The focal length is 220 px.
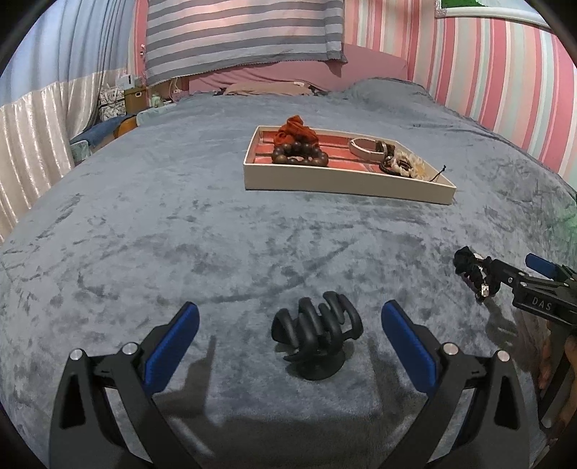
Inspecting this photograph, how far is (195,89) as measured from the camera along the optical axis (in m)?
1.499

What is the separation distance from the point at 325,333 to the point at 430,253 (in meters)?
0.176

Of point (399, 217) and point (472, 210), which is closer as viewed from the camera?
point (399, 217)

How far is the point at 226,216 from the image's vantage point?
233 mm

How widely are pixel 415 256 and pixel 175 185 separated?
32.1 centimetres

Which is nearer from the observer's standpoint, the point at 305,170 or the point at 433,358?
the point at 433,358

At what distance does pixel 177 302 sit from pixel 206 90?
78.71 inches

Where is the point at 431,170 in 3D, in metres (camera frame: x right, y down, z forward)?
(0.269, -0.126, 0.346)

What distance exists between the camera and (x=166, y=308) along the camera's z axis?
0.483 ft

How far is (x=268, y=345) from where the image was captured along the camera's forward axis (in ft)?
0.437

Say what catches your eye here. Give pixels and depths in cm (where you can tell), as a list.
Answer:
- white tray (346, 182): 27.2 cm
- dark bead bracelet (300, 153)
- bedside box (135, 97): 140.2 cm
- striped cloth (245, 32)
- red scrunchie (296, 130): 36.7 cm
- pale strap (366, 148)

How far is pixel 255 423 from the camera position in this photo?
3.60 inches

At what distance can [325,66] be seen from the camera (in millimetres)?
1476

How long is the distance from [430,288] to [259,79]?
1953mm

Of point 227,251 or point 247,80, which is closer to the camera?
point 227,251

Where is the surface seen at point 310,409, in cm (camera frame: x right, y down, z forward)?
(1.2, 10.0, 10.0)

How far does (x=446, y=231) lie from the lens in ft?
0.798

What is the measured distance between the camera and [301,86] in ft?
4.955
